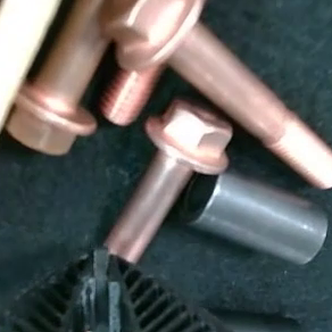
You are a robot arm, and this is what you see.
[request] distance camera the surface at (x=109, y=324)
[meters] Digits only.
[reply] 0.117
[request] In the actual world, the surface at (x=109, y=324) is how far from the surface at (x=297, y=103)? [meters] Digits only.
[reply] 0.078
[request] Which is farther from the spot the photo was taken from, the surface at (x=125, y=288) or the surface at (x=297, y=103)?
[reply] surface at (x=297, y=103)
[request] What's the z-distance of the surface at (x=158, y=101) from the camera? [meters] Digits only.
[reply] 0.135
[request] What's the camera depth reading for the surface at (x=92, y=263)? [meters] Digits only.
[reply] 0.123
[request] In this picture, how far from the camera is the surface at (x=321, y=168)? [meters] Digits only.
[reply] 0.149
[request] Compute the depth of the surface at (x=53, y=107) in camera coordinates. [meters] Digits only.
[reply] 0.116
